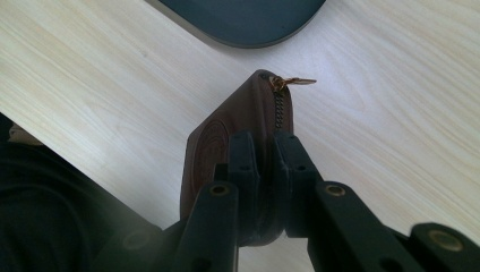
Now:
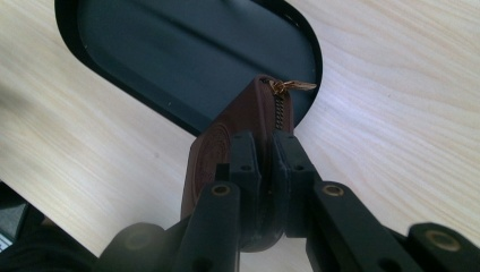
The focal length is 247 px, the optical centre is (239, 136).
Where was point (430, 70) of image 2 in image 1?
out of view
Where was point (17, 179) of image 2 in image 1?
out of view
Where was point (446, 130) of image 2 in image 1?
[467, 40]
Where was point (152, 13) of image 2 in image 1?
out of view
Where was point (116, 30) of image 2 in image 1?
out of view
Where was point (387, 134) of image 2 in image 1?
[405, 41]
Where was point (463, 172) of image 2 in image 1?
[474, 87]
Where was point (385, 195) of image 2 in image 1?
[391, 109]
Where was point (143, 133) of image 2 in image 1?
[128, 26]
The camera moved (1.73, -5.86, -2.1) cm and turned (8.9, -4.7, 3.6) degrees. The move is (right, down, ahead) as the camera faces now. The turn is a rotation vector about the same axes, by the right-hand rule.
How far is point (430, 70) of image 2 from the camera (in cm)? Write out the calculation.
Same point in image 1: out of view, so can't triangulate
Depth by eye: about 23.0 cm
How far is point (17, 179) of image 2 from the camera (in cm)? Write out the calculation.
Same point in image 1: out of view, so can't triangulate
Depth by eye: about 31.3 cm
